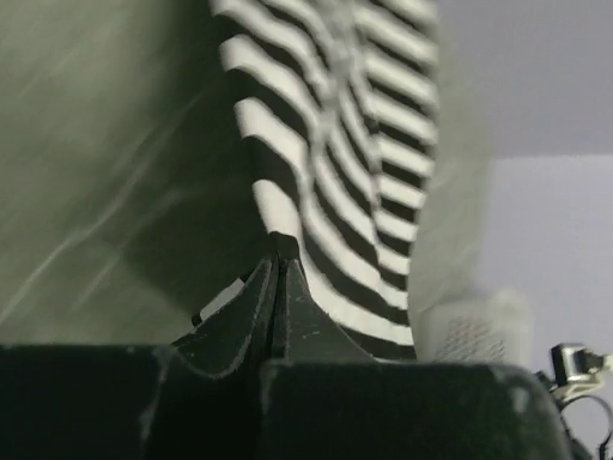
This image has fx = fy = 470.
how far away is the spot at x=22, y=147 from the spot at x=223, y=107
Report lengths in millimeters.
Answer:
140 mm
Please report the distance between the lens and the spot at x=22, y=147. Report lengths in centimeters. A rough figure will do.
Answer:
22 cm
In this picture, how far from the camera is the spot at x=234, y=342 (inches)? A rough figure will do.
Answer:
3 in
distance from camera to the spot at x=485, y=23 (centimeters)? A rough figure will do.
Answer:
66 cm
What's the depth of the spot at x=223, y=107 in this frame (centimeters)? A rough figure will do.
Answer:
33 cm
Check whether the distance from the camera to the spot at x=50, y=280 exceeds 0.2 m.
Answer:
Yes
